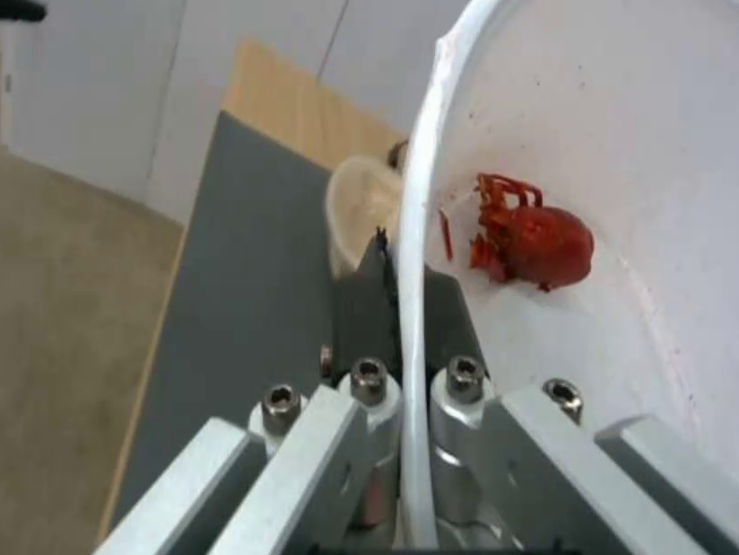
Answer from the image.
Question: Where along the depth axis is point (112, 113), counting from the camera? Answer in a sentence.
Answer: Relative to the camera, point (112, 113) sits at a depth of 1290 millimeters.

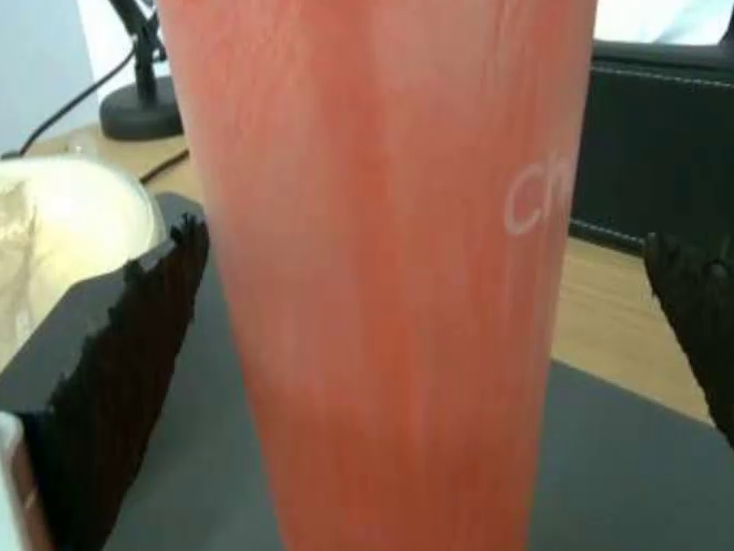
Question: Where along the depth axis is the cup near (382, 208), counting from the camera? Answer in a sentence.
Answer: Relative to the camera, the cup near (382, 208) sits at a depth of 74 millimeters.

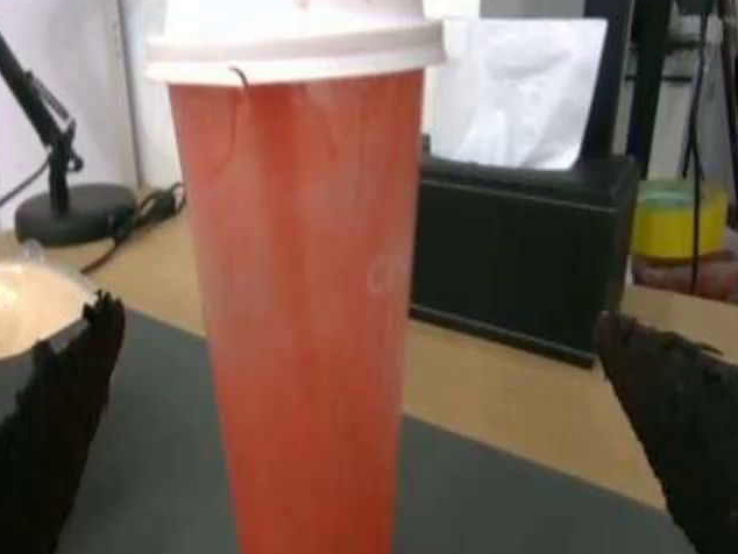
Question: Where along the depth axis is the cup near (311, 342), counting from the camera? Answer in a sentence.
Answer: Relative to the camera, the cup near (311, 342) sits at a depth of 156 millimeters.

